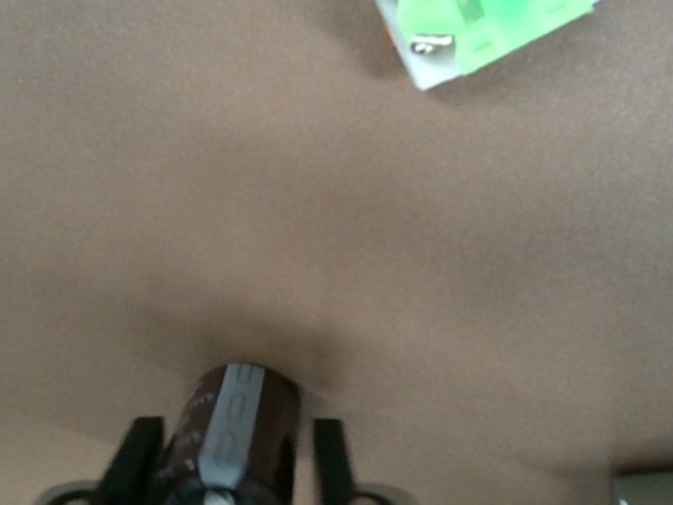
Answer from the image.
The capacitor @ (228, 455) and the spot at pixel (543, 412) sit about 8.2 cm from each other.
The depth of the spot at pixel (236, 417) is 14.0 cm.
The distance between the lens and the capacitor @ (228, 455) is 12.7 cm.
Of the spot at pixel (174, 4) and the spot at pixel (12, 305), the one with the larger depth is the spot at pixel (12, 305).
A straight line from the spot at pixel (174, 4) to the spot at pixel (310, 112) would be 3.8 cm long.
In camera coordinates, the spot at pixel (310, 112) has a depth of 14.4 cm.
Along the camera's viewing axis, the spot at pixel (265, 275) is 15.5 cm out.
